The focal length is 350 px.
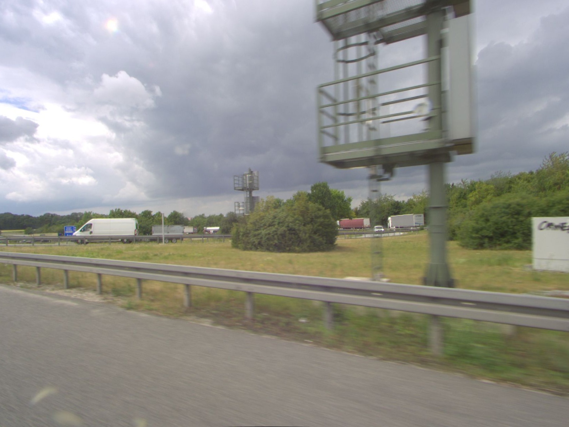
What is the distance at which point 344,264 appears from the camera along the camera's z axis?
1367 centimetres

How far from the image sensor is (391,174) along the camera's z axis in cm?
679

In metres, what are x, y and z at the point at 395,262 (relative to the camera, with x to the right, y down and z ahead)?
(4.82, 2.03, 15.46)

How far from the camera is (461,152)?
5970 millimetres

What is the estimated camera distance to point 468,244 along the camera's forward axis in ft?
75.0

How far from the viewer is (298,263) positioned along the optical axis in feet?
46.0

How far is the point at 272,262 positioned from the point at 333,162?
28.6 ft

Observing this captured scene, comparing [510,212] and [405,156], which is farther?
[510,212]

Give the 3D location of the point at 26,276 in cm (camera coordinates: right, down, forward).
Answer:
(-730, 171, 947)

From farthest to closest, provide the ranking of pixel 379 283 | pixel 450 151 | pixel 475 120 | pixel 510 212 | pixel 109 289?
pixel 510 212, pixel 109 289, pixel 379 283, pixel 450 151, pixel 475 120

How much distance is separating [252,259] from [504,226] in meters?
15.3

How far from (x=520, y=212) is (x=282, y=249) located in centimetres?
1447

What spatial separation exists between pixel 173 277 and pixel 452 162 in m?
5.29

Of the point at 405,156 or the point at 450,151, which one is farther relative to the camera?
the point at 405,156

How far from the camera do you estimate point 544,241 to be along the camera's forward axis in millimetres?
12630

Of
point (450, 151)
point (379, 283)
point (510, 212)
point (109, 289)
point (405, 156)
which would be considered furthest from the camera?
point (510, 212)

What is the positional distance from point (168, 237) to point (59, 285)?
2732 centimetres

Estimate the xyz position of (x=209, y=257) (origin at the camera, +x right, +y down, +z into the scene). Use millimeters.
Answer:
(-3501, 1956, 15989)

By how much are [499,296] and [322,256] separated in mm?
11139

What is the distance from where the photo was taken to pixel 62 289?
25.7 feet

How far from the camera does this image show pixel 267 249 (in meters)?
21.4

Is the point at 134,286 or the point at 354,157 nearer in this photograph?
the point at 354,157

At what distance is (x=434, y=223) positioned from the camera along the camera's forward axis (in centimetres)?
565
